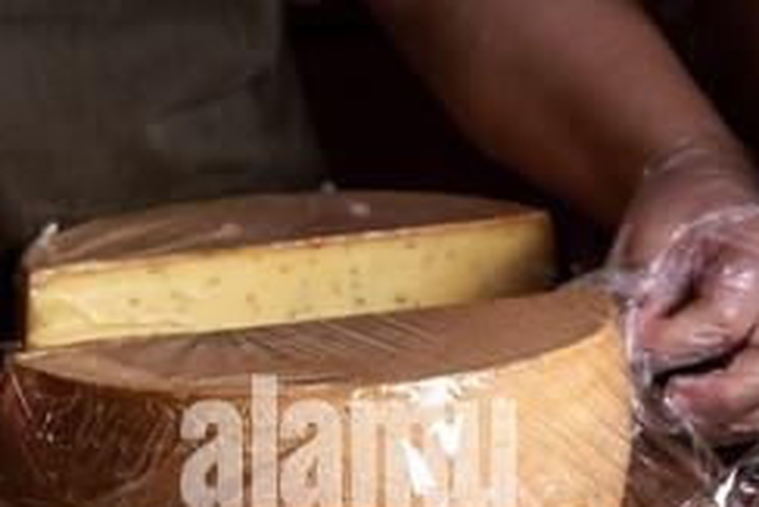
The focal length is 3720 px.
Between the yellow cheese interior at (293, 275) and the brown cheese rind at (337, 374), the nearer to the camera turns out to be the brown cheese rind.
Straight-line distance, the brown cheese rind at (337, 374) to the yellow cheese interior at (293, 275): 0.31 metres.
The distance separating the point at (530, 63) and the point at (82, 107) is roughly 0.23 metres.
